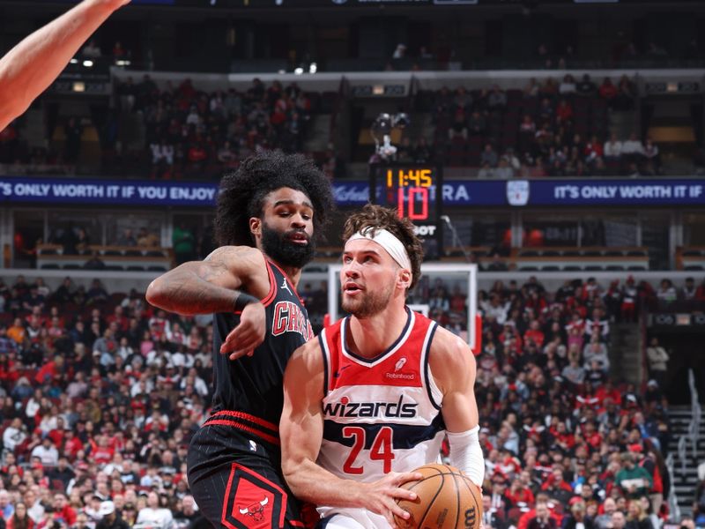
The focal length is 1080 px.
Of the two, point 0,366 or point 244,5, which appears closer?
point 0,366

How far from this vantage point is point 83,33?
231 cm

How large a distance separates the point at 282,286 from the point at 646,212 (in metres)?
24.5

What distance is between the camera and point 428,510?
4242mm

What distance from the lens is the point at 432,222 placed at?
14711 millimetres

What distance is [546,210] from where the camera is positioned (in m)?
28.3

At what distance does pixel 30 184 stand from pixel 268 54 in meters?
8.84

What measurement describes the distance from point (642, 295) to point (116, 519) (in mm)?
14110

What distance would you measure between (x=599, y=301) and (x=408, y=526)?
63.9 feet

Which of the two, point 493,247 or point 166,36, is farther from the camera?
point 166,36

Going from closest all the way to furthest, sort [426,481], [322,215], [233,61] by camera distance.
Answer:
[426,481]
[322,215]
[233,61]

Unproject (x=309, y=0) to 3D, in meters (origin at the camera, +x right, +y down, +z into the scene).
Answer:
(-1.17, -7.21, 29.42)

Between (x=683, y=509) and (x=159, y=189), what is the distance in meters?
14.6

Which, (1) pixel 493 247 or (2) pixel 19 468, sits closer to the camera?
(2) pixel 19 468

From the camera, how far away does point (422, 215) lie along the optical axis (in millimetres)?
14695

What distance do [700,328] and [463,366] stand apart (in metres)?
21.6

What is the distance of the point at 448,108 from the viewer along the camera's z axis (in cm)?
2866

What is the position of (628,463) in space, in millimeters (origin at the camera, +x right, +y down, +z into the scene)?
(4085, 2938, 15922)

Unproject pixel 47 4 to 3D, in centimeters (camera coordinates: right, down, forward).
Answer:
(-869, -739, 3066)

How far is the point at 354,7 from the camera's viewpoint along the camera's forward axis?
30266 millimetres

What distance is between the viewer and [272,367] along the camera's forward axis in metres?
4.87

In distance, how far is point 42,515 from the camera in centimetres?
1486

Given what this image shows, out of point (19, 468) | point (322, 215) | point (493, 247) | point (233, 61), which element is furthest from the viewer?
point (233, 61)
